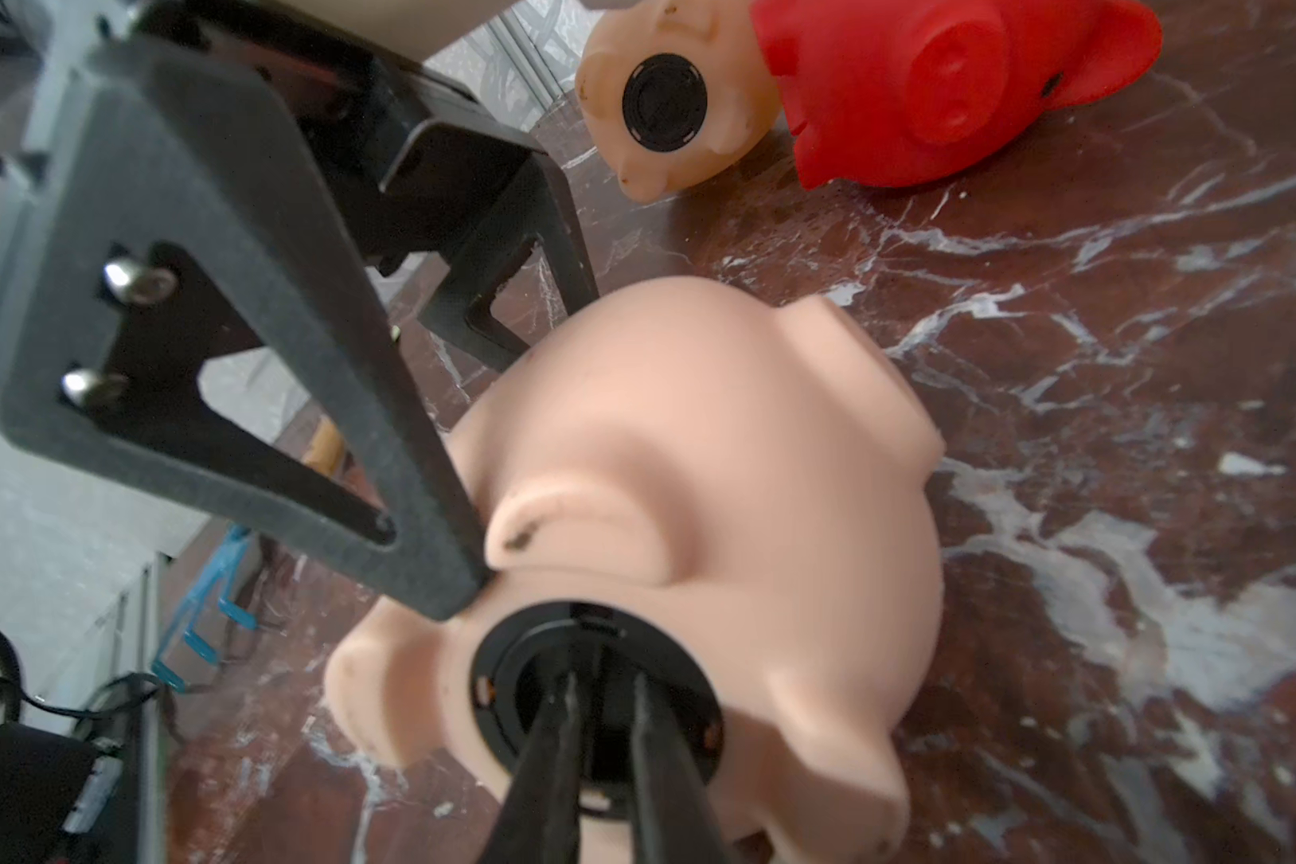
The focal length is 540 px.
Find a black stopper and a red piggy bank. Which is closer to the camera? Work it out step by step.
Black stopper: pixel (663, 101), depth ≈ 28.1 cm
Red piggy bank: pixel (930, 49), depth ≈ 16.0 cm
Comparison: 16.0 < 28.1
Answer: red piggy bank
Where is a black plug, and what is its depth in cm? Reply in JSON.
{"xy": [500, 678], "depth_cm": 9.4}
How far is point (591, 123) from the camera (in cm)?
30.0
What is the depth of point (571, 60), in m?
0.74
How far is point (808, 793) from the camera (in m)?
0.08
